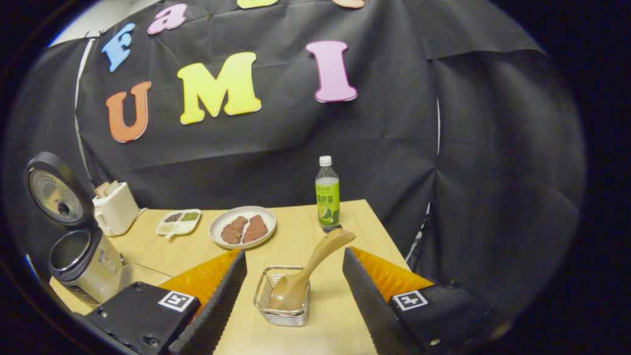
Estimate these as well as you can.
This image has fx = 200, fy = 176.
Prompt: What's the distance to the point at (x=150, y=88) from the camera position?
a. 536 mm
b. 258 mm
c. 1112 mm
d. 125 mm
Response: a. 536 mm

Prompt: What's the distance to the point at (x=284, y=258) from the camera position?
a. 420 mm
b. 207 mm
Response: a. 420 mm

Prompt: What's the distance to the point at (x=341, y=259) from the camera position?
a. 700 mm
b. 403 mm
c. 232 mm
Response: b. 403 mm

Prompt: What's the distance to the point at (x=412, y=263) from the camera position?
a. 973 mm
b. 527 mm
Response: a. 973 mm

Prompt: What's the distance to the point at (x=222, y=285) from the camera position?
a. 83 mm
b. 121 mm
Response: a. 83 mm

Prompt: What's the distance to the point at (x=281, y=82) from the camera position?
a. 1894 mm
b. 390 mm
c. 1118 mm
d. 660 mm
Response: d. 660 mm

